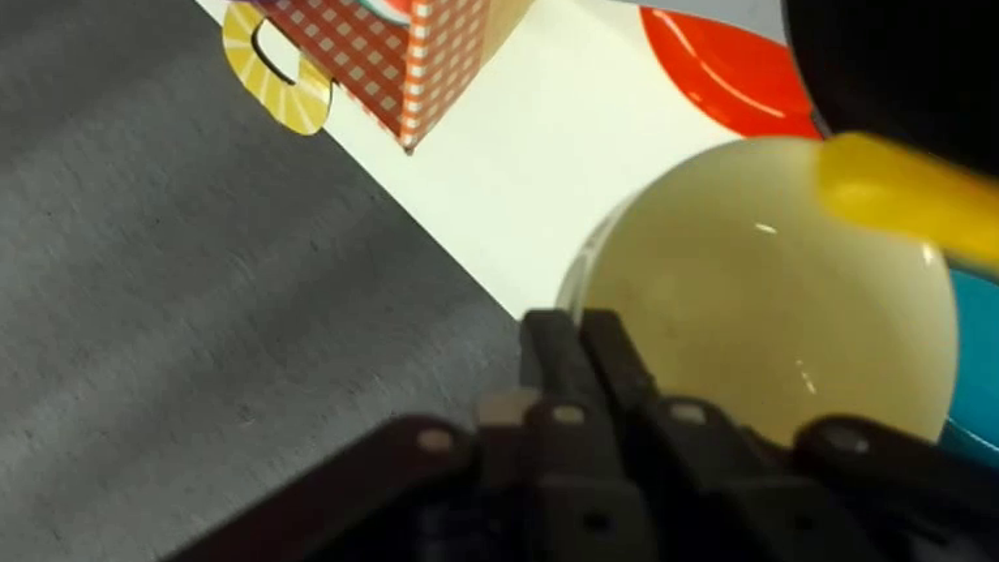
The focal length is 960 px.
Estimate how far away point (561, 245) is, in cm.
53.0
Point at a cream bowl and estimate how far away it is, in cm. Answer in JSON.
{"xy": [764, 300], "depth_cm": 18.7}
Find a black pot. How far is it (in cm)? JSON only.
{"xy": [920, 65], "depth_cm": 24.2}
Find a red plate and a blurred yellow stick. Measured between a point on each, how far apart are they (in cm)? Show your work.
Red plate: pixel (733, 72), depth: about 35.9 cm
Blurred yellow stick: pixel (967, 215), depth: about 18.1 cm
Difference across the image: about 6.3 cm
Depth difference = 35.9 - 18.1 = 17.8 cm
Straight-line distance = sqrt(difference across the image^2 + depth difference^2) = sqrt(6.3^2 + 17.8^2) = 18.9 cm
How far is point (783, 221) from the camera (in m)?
0.184
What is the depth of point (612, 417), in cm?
13.4
